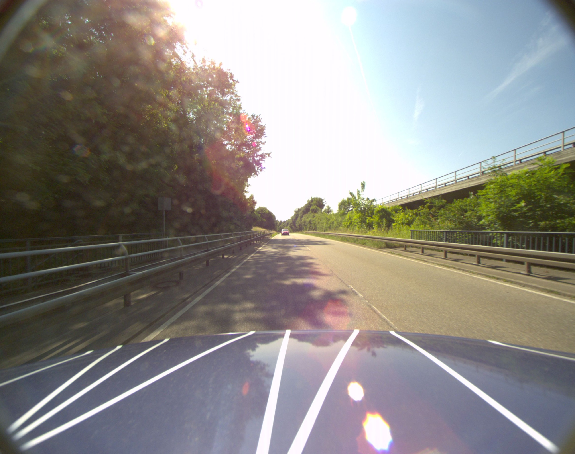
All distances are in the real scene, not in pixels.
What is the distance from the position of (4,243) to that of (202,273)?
8534mm

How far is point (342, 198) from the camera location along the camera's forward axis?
43.6 m

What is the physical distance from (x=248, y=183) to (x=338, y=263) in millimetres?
33193

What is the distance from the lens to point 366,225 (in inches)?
941

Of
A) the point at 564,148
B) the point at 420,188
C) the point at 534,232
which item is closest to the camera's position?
the point at 534,232

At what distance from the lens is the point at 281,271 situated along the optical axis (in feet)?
25.0

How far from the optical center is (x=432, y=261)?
7.71 metres

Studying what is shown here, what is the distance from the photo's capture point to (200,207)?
55.5 feet

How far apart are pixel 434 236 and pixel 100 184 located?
51.4ft

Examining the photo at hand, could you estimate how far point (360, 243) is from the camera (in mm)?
14950

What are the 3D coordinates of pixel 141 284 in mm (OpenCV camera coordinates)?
(-2722, 1028, 3741)

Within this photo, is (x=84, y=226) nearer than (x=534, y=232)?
No

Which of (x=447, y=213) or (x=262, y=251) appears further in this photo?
(x=262, y=251)

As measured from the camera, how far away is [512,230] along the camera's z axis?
7082 millimetres

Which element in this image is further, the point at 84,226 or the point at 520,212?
the point at 84,226

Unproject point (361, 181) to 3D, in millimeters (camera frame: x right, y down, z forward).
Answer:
(9424, -6150, 26282)

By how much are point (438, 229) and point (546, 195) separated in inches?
160

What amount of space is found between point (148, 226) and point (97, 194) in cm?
608

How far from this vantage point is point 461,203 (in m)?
10.4

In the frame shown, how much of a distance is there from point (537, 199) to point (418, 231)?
5608 mm

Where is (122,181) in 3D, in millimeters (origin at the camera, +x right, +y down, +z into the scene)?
(-8866, -2571, 10771)

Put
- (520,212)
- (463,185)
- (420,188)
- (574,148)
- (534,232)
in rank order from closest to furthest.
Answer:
(534,232)
(520,212)
(574,148)
(463,185)
(420,188)

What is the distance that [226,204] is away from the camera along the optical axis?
68.3ft
